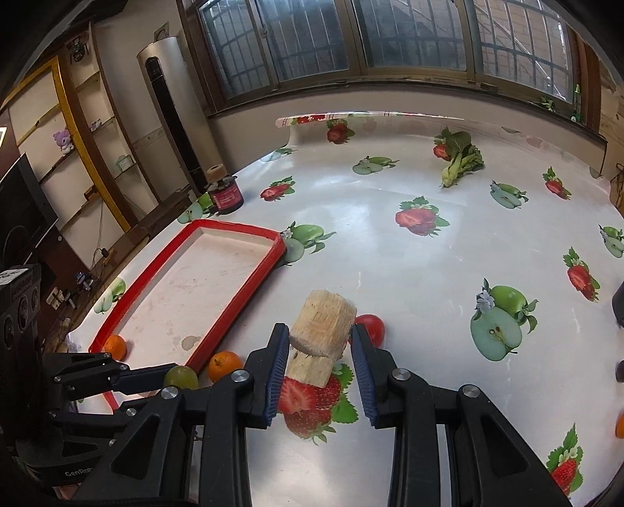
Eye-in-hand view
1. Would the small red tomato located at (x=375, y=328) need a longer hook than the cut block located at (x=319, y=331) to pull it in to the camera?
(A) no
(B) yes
B
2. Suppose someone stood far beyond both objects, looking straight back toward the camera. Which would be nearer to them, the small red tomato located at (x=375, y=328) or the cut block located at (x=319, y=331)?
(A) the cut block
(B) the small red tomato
B
